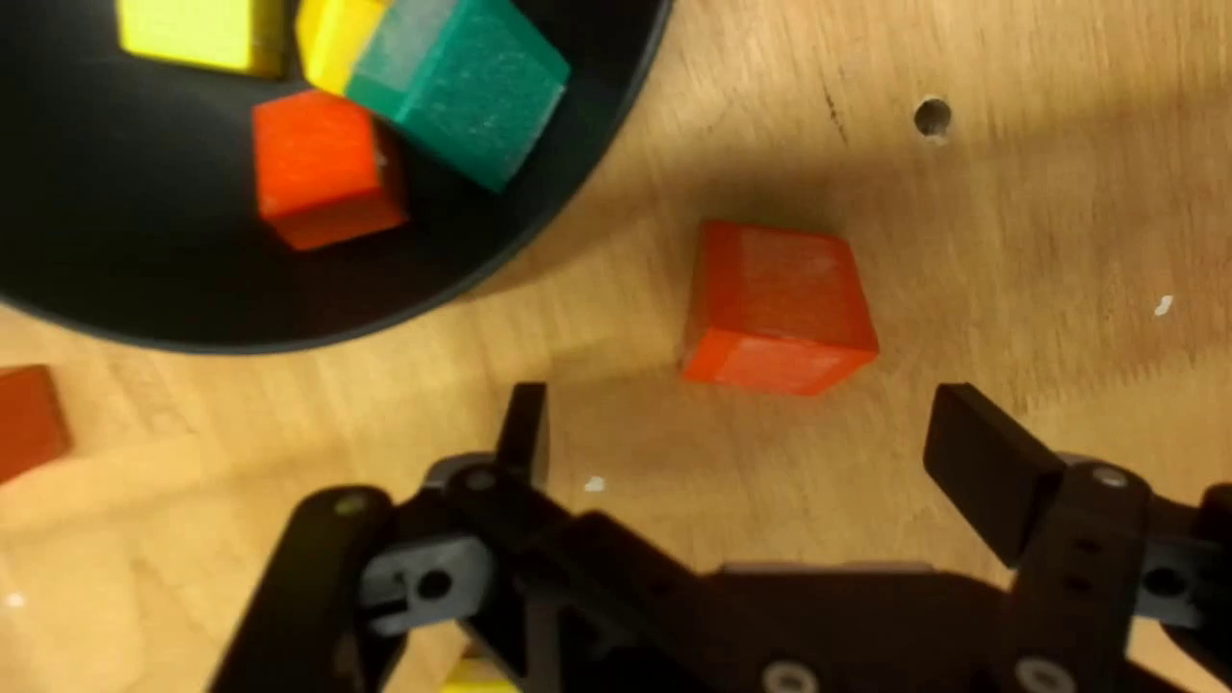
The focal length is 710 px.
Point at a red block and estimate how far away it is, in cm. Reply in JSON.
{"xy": [784, 297], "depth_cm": 17.0}
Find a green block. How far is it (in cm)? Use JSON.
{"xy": [481, 96], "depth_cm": 15.1}
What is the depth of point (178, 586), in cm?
22.1
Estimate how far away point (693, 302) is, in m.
0.190
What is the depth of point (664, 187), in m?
0.192
